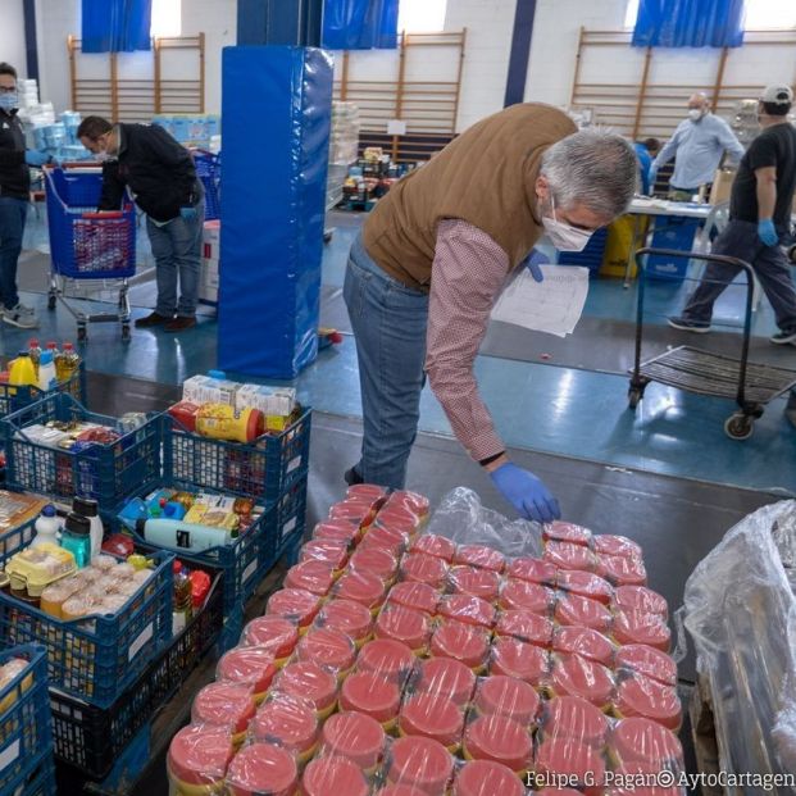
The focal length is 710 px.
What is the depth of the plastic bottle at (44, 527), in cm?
187.4
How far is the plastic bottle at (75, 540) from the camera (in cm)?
186.4
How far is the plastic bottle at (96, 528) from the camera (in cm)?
190.1
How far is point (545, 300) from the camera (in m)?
2.191
